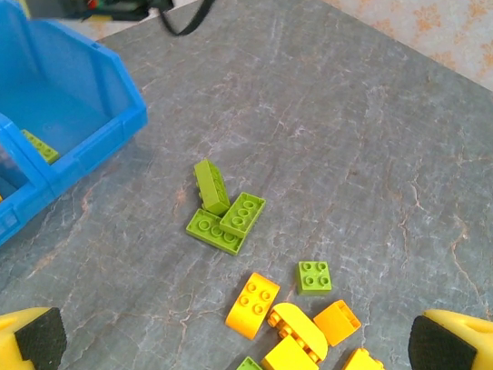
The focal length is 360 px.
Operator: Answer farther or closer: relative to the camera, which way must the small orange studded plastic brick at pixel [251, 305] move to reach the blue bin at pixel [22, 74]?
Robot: farther
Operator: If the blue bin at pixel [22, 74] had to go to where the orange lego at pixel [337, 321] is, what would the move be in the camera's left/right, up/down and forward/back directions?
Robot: right by 41.3 centimeters, down by 30.0 centimeters, back by 17.9 centimeters
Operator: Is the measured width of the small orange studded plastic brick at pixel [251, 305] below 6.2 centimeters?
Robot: yes
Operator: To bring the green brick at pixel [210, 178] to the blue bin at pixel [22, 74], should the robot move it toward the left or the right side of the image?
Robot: left
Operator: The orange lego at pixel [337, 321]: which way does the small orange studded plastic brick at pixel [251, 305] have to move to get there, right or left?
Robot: right
